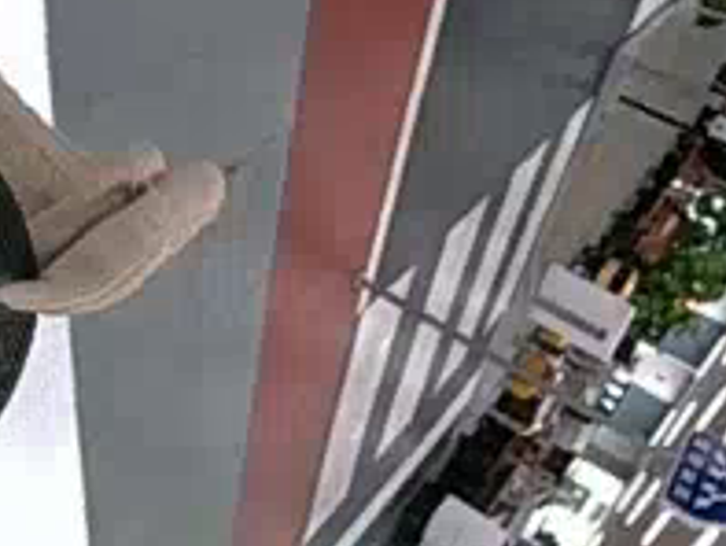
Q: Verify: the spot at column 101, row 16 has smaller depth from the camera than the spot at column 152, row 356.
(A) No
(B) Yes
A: B
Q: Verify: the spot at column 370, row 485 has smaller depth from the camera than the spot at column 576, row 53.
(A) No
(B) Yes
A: A
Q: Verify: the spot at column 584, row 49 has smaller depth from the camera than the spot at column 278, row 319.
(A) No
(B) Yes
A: A
